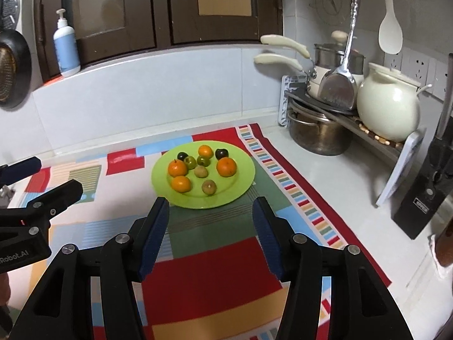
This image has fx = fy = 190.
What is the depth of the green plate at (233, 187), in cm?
39.7
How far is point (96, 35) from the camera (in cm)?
39.1
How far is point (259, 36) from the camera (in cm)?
51.8
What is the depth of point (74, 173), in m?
0.435
